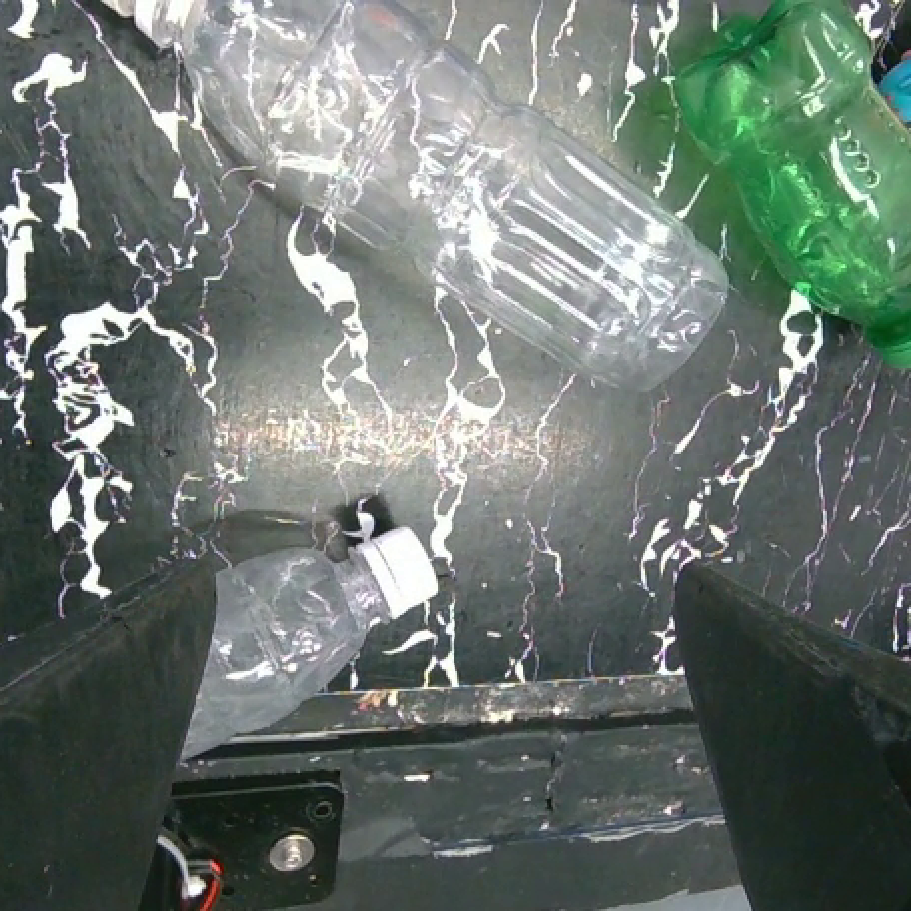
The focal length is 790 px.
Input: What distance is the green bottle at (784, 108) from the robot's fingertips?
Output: 214 millimetres
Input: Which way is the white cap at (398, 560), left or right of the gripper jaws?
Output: left
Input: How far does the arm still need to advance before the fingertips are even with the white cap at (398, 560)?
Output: 84 millimetres
